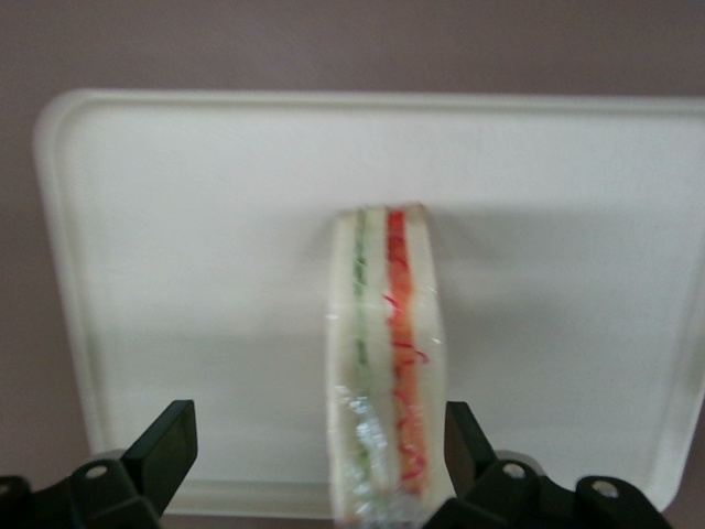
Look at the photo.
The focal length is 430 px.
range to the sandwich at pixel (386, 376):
7.2 inches
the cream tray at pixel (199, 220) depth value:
9.5 inches
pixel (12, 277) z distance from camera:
10.0 inches
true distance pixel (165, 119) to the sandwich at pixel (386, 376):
6.9 inches
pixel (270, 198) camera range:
9.3 inches
